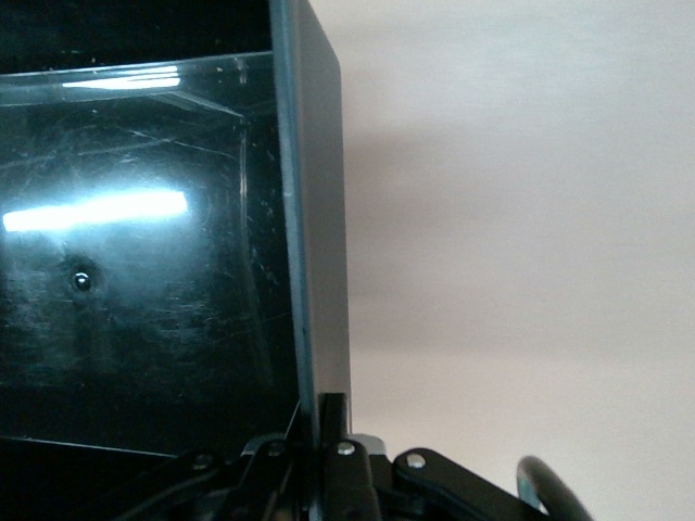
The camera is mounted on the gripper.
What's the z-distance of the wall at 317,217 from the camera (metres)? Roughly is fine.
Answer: approx. 0.12 m
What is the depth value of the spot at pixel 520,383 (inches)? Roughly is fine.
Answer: approx. 15 in
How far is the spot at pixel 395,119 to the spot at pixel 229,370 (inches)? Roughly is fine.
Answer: approx. 9 in
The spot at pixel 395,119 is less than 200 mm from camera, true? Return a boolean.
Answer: false
